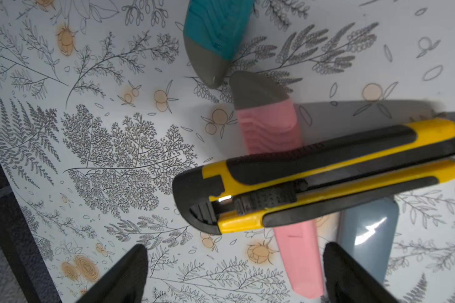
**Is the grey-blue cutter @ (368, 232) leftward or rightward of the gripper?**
right

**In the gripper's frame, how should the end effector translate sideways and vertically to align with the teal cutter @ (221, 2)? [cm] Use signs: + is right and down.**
[-0.6, -9.5]

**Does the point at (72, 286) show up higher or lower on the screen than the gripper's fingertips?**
lower

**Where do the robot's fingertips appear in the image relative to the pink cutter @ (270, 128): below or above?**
below

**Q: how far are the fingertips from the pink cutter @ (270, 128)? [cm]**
6.2

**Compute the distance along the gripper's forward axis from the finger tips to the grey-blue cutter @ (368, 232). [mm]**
25

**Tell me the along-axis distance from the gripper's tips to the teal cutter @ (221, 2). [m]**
0.065

